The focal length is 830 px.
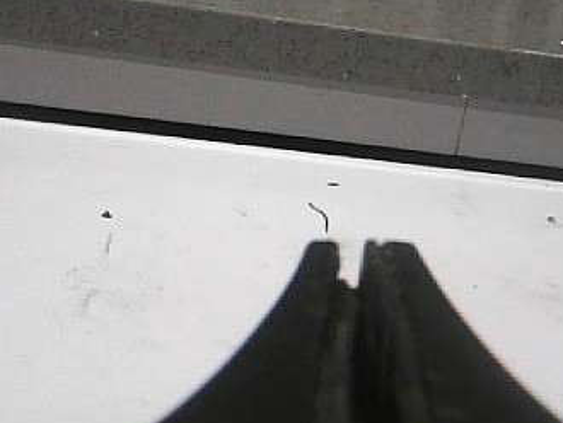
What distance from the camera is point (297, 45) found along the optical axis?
1.829 feet

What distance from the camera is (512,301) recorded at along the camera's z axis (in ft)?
1.515

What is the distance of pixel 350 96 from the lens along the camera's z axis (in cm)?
58.0

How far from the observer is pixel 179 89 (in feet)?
1.922

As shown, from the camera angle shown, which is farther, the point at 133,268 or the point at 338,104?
the point at 338,104

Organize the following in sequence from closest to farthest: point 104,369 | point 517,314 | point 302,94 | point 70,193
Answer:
point 104,369 → point 517,314 → point 70,193 → point 302,94

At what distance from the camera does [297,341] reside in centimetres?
9.3

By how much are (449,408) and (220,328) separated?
13.65 inches

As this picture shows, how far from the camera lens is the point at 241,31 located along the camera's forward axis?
556 millimetres

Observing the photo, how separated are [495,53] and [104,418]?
33.9 centimetres

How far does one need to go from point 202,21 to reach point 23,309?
227 mm

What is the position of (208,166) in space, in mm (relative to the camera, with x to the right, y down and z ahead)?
(-48, -30, 564)

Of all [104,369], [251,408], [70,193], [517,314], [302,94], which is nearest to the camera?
[251,408]

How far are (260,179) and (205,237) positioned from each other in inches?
3.17

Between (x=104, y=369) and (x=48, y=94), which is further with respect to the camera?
(x=48, y=94)

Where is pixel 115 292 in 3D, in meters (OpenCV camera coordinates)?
(-0.082, 0.039, 0.437)

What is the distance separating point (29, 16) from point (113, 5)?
5.6 cm

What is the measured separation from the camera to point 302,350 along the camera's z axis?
0.091m

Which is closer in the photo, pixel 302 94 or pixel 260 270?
pixel 260 270

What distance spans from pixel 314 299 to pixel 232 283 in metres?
0.350

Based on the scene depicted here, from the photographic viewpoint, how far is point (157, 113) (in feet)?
1.960

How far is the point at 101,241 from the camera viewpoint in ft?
1.560

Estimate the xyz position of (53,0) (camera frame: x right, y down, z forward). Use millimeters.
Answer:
(-148, -138, 554)
